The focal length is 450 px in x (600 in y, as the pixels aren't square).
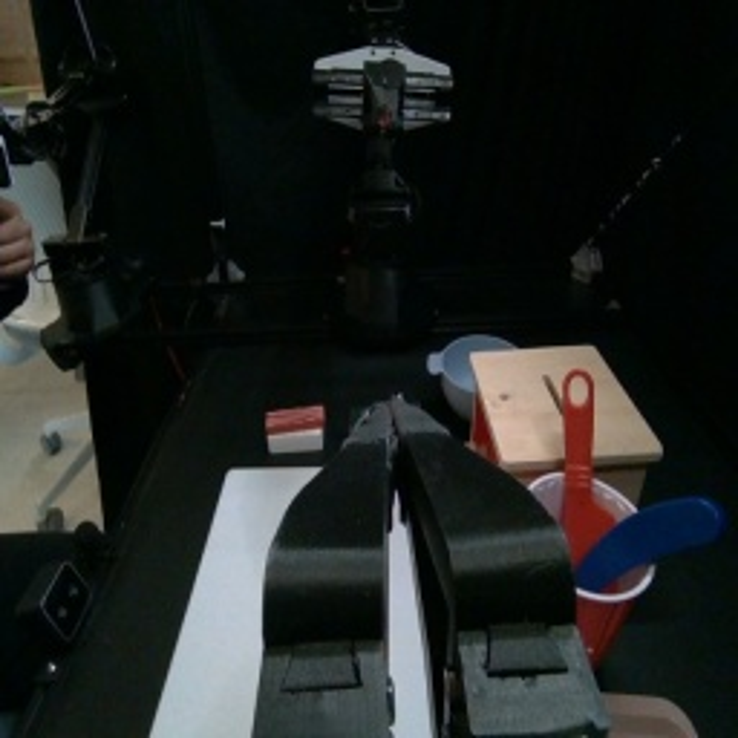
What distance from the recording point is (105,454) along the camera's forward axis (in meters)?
0.915

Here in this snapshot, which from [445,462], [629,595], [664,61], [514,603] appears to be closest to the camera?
[514,603]

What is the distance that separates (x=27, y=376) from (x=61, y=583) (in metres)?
2.300

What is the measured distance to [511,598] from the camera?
0.234 ft

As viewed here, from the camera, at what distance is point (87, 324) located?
0.812m

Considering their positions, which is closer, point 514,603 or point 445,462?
point 514,603

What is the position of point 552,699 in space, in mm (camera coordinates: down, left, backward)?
(37, -27, -66)

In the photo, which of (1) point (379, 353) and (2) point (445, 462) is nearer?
(2) point (445, 462)

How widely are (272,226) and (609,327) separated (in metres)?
0.670

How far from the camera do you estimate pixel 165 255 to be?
96.7cm

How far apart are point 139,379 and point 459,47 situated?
0.764m

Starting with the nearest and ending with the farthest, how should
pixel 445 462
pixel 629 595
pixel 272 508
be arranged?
pixel 445 462 < pixel 629 595 < pixel 272 508

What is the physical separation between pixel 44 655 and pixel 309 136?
0.737 metres

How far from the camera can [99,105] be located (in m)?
0.792

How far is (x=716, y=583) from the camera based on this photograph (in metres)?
0.434

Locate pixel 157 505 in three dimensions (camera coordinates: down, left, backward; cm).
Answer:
(12.4, 25.4, -53.3)

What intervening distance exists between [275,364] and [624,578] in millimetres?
576

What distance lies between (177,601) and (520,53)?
0.860 meters

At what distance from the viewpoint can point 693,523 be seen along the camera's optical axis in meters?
0.283

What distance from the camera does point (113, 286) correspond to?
0.838 meters

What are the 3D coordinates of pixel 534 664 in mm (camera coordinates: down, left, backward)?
(34, -25, -69)

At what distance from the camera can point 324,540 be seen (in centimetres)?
7.6

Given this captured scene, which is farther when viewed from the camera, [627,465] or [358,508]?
[627,465]
